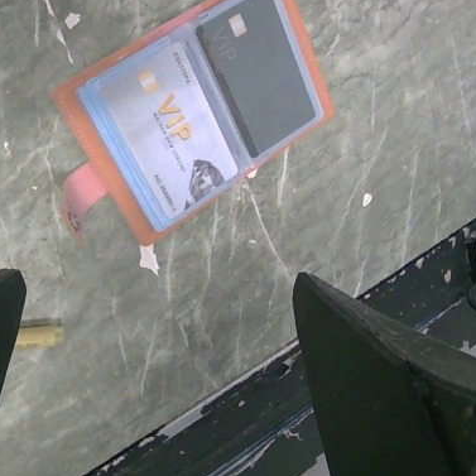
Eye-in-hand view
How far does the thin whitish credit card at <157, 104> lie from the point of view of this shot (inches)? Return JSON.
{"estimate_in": 11}
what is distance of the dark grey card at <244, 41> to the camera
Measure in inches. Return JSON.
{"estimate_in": 11}
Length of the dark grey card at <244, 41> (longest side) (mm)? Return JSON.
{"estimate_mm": 85}
